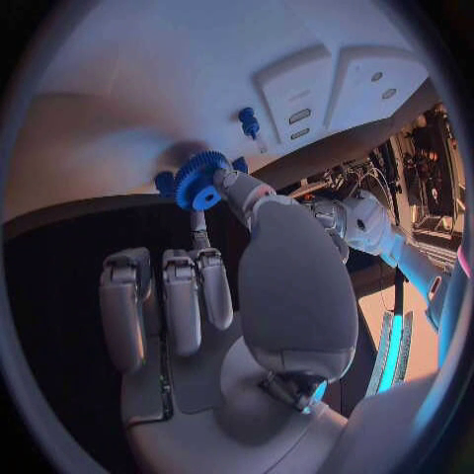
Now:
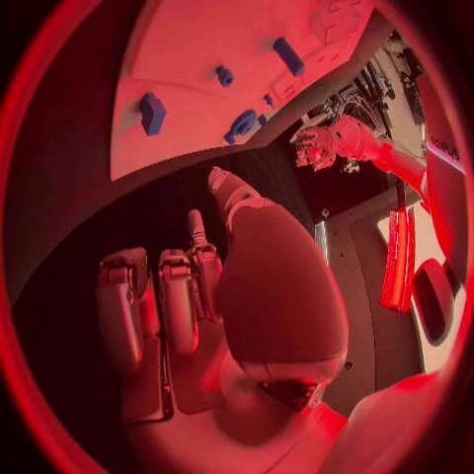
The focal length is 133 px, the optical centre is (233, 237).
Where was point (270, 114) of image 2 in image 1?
[258, 161]
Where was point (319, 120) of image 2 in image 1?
[316, 188]
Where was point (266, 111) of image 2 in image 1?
[249, 152]
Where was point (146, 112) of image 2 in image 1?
moved
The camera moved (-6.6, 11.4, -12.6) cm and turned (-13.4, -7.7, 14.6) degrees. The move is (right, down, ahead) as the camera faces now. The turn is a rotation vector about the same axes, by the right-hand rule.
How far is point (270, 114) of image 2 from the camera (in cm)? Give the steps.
Match in image 1: (258, 161)
Lens distortion: too large to triangulate
Depth ≈ 29.3 cm
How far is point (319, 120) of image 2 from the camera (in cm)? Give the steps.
Match in image 1: (316, 188)
Lens distortion: too large to triangulate
Depth ≈ 108.2 cm
